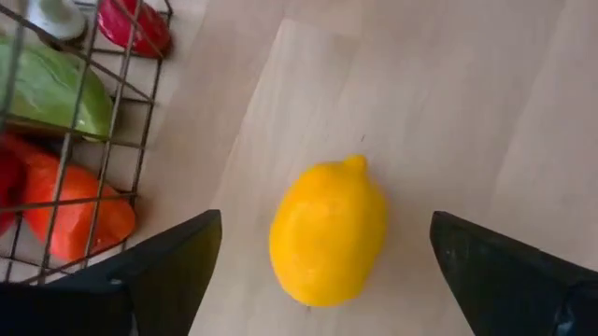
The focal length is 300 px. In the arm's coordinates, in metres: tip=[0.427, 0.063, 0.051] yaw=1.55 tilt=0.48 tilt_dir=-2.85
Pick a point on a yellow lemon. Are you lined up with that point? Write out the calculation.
Yellow lemon: at (329, 232)
Where the gripper would land: (331, 221)
Offset right in the picture ~ -0.001 m
Offset up in the picture ~ -0.004 m
Picture right, in the arm's axes = (cos(yaw), sin(yaw)) = (cos(1.55), sin(1.55)) = (0.021, 1.000)
Picture up, in the arm's axes = (-sin(yaw), cos(yaw)) = (-1.000, 0.021)
Move = offset right * picture right + offset up * picture up = -0.001 * (0.021, 1.000) + (-0.004) * (-1.000, 0.021) = (0.004, -0.001) m
New position = tip + move = (0.427, 0.063) + (0.004, -0.001) = (0.431, 0.062) m
Distance to move = sqrt(0.004**2 + (-0.001)**2) = 0.004 m
Lined up (within 0.02 m)? 0.004 < 0.02, so yes
